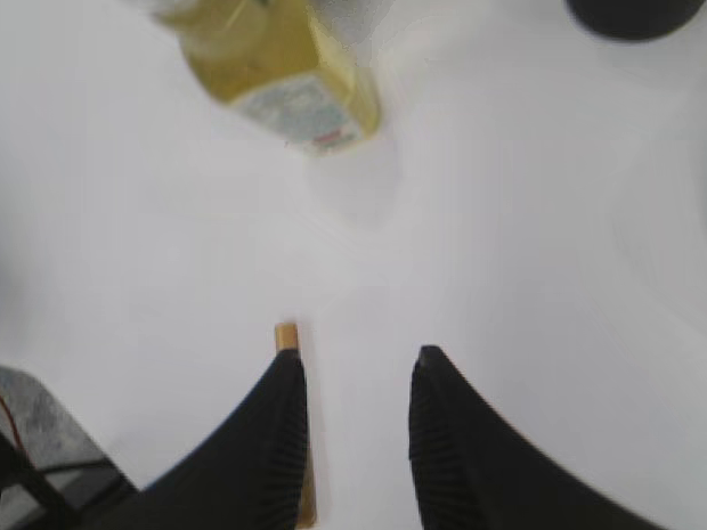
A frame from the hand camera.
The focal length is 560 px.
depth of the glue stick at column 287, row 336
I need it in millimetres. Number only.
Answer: 355
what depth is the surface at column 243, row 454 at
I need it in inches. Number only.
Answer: 3.1
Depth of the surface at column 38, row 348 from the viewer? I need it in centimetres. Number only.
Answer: 42.5
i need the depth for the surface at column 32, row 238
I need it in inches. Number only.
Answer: 17.0
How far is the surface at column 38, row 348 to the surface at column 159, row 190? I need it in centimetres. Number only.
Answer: 15.2
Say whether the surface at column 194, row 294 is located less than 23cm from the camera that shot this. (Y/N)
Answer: N
